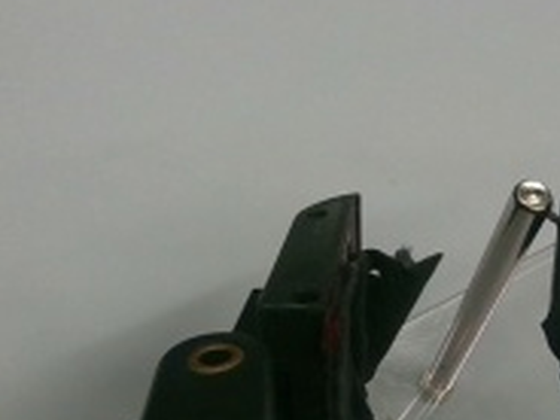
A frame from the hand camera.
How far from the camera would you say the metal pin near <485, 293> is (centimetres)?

It's 10.6 centimetres away.

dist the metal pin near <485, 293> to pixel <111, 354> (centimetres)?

Close to 8.4 centimetres.

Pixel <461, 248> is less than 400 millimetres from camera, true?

Yep

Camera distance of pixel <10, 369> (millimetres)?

The depth is 147 millimetres.

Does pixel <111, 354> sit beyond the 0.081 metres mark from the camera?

Yep

